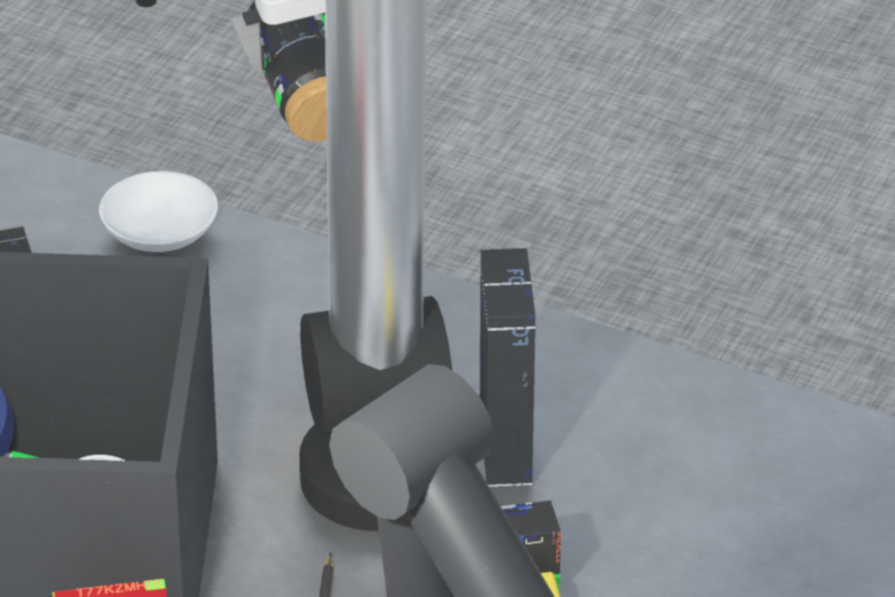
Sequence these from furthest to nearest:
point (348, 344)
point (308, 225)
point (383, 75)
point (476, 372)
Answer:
point (308, 225)
point (476, 372)
point (348, 344)
point (383, 75)

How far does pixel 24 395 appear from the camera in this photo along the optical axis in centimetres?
327.1

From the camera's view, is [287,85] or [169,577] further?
[287,85]

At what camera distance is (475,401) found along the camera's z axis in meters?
2.64

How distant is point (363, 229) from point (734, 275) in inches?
68.78

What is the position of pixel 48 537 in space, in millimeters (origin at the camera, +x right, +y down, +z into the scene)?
(-307, 184, 3033)

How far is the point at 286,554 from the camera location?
10.619 feet

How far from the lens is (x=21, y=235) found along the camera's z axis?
351.6 centimetres

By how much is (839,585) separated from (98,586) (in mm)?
608

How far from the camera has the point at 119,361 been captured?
3242 millimetres

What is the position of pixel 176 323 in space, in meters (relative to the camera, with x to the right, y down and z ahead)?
(-0.220, 0.020, 3.213)

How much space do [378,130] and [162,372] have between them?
354mm

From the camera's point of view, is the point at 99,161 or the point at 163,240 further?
the point at 99,161

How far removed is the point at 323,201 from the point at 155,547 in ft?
6.17

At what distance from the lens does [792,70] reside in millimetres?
5101

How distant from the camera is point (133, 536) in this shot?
119.21 inches

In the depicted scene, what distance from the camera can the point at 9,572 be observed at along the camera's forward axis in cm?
305.8
